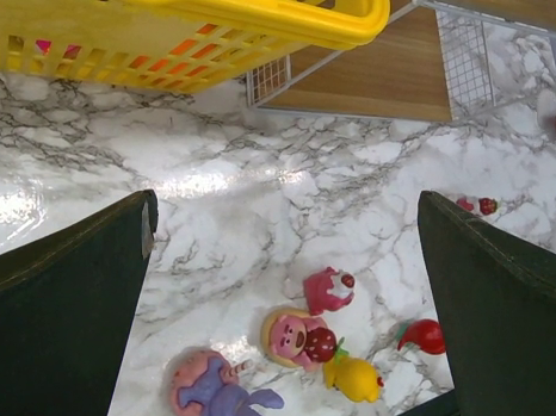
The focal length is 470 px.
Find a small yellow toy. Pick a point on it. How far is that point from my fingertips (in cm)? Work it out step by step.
Where the fingertips would meet: pixel (284, 200), depth ≈ 14.9 cm
Small yellow toy: pixel (353, 377), depth ≈ 43.5 cm
Ahead = object depth - fingertip depth = 43.5 - 14.9 = 28.6 cm
Right of the fingertips ≈ 5.2 cm
Down from the fingertips ≈ 20.2 cm
Total distance = √(ahead² + right² + down²) = √(28.6² + 5.2² + 20.2²) = 35.4 cm
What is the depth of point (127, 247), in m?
0.126
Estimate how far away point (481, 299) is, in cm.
9.6
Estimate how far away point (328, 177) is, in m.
0.521
